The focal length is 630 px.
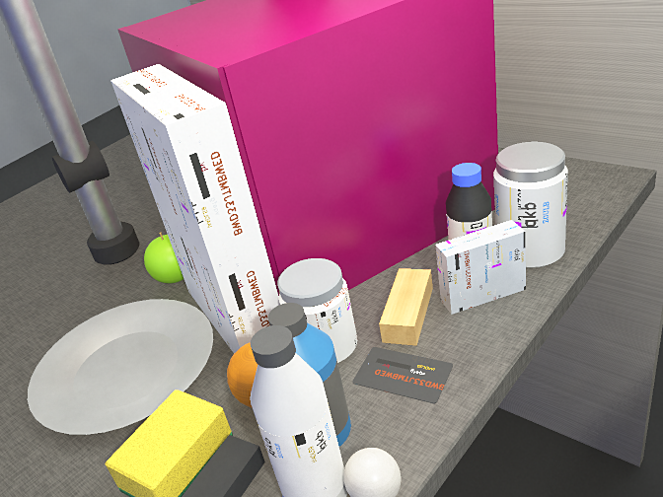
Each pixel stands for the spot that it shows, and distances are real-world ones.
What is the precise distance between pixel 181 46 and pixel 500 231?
38.2 centimetres

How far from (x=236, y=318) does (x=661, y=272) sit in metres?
0.737

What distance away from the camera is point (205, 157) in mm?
537

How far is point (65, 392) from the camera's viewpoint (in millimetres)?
674

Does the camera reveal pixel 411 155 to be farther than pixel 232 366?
Yes

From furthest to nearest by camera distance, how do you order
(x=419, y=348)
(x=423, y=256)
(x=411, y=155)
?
(x=423, y=256) > (x=411, y=155) > (x=419, y=348)

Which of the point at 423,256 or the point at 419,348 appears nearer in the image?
the point at 419,348

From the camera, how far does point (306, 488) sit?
488mm

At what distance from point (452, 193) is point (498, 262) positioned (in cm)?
8.9

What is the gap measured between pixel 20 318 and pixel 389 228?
50.0cm

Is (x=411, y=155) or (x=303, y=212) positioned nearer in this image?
(x=303, y=212)

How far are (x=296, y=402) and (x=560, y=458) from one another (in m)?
1.063

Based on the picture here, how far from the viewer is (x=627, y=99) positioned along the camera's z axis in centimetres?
92.0

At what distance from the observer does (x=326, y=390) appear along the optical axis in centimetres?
52.7

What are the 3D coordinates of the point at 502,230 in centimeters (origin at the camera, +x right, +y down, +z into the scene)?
(17.6, -1.9, 66.7)

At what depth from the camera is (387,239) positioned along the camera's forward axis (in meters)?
0.756

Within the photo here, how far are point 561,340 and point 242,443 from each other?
2.802ft

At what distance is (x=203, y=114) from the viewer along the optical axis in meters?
0.521

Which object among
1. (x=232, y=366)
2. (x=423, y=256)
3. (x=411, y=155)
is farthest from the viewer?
(x=423, y=256)

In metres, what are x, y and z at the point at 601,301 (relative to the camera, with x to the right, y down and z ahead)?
(0.468, 0.092, 1.133)

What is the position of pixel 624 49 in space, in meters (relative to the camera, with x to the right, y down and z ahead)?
(0.397, -0.270, 0.888)

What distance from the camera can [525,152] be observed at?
694mm

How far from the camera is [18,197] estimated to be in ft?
3.799
